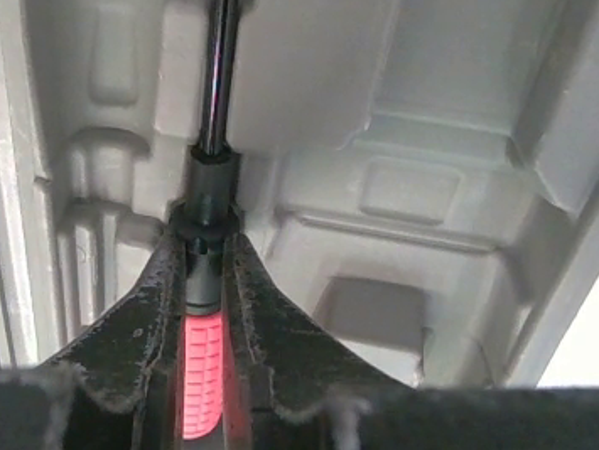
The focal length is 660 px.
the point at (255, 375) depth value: 8 cm
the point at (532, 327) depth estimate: 15 cm
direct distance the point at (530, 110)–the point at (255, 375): 8 cm
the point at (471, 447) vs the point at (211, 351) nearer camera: The point at (471, 447)
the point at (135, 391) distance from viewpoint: 7 cm
